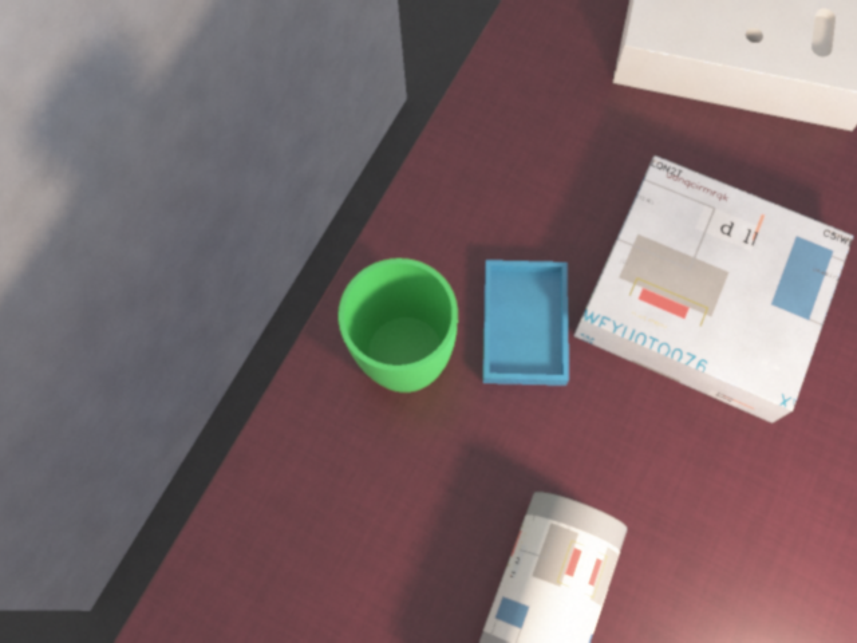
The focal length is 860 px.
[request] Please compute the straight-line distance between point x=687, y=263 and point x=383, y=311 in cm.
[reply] 20.9
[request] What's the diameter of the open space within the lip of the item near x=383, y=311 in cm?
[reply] 6.5
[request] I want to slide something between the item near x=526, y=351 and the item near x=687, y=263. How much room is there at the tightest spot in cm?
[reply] 0.6
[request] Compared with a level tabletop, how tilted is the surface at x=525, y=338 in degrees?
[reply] 0
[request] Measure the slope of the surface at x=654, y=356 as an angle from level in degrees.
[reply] 89
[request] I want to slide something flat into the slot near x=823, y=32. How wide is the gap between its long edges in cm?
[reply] 1.5
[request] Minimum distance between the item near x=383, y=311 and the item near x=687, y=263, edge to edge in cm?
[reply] 8.5
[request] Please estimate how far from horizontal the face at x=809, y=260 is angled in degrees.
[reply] 0
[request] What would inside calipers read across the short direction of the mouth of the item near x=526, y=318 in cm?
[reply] 5.0
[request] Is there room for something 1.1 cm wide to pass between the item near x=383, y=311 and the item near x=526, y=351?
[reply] Yes.
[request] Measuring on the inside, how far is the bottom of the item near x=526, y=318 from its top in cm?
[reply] 1.1
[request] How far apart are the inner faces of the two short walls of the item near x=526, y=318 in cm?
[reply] 7.9
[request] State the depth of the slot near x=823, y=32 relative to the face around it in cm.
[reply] 0.8
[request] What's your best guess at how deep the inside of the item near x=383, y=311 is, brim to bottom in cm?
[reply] 8.1
